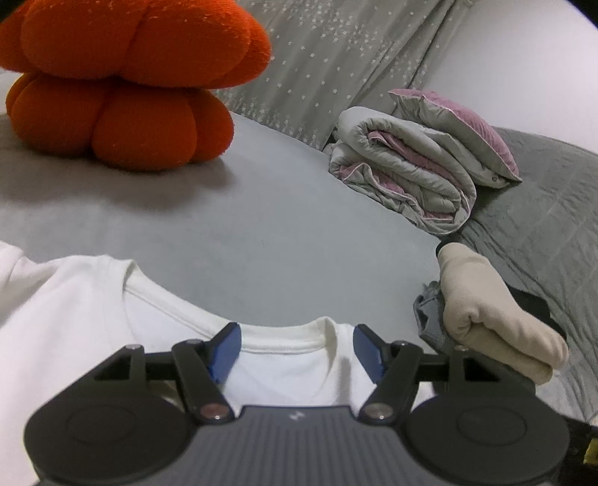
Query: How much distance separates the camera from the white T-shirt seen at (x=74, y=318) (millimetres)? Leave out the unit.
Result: 99
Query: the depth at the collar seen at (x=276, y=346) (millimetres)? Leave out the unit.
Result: 146
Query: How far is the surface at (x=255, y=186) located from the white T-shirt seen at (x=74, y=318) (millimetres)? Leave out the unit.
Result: 296
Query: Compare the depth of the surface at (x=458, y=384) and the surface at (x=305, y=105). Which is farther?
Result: surface at (x=305, y=105)
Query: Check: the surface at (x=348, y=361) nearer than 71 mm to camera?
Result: Nope.
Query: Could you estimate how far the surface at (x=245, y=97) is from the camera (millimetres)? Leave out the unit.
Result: 1724
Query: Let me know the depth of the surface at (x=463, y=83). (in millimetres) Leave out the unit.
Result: 1356
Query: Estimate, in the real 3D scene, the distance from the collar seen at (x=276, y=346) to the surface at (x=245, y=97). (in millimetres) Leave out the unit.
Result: 2027
